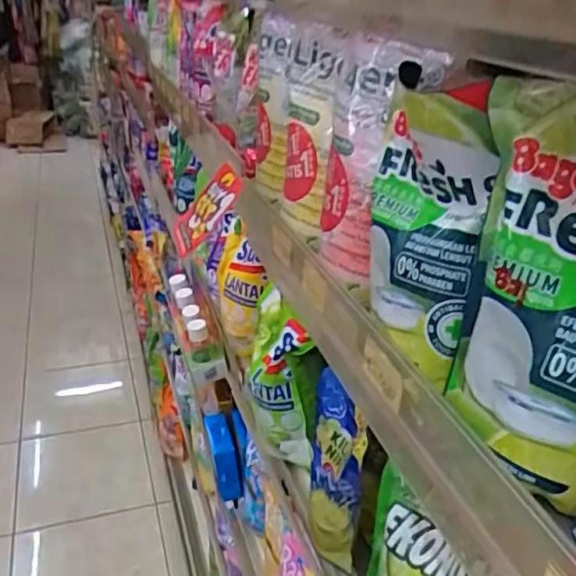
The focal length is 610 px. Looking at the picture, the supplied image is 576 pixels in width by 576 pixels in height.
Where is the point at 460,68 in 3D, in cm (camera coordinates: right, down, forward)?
(11.3, -14.3, 39.7)

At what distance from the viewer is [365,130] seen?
0.436 meters

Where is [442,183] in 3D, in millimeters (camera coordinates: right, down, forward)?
(93, -63, 367)

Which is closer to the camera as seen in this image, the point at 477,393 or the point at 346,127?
the point at 477,393

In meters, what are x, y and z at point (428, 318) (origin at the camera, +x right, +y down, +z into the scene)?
(0.085, 0.018, 0.368)

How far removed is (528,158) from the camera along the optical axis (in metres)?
0.283

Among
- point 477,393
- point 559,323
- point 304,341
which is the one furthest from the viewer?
point 304,341

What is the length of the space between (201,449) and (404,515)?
3.069 ft

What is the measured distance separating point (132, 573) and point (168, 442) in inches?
15.27

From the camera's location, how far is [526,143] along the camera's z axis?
0.281m

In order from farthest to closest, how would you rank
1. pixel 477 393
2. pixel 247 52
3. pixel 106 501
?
pixel 106 501 → pixel 247 52 → pixel 477 393

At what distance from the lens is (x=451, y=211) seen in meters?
0.370

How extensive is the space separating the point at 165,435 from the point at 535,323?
180.2 centimetres

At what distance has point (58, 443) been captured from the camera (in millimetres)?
2325

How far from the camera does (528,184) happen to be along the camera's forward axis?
28.3 centimetres

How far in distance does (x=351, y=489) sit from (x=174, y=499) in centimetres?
161.5

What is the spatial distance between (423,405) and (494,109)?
0.163 meters

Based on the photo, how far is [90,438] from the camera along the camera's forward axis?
2.400 m

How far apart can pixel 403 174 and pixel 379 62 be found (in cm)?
8.4

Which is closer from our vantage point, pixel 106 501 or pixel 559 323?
pixel 559 323

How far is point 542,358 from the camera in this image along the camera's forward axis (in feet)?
0.930

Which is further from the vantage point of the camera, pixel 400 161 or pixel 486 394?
pixel 400 161

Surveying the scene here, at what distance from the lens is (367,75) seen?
17.24 inches
